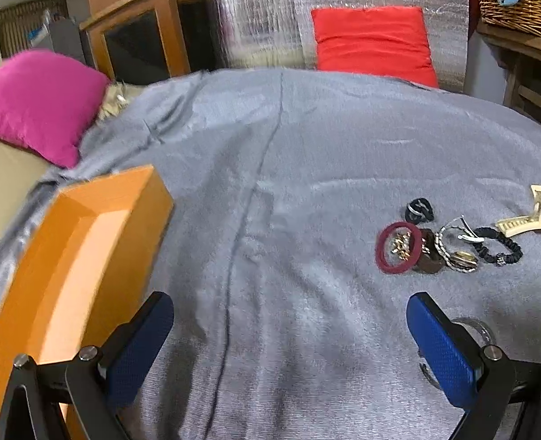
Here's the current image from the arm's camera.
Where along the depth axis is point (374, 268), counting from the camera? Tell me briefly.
Point (374, 268) lies at roughly 23 cm from the camera.
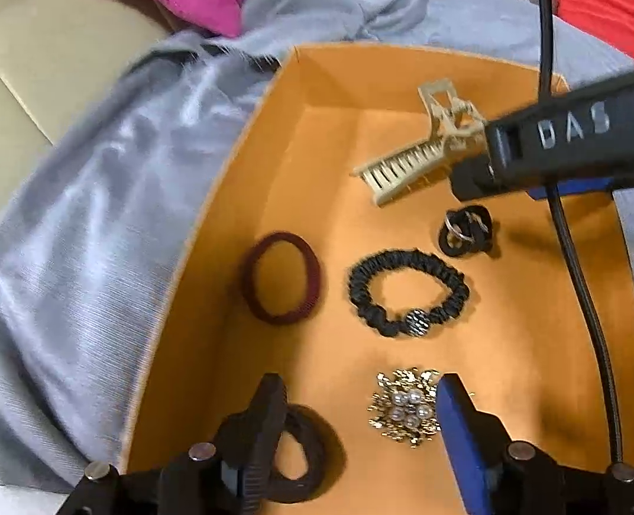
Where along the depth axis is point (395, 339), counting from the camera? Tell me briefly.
Point (395, 339) lies at roughly 17 cm from the camera.
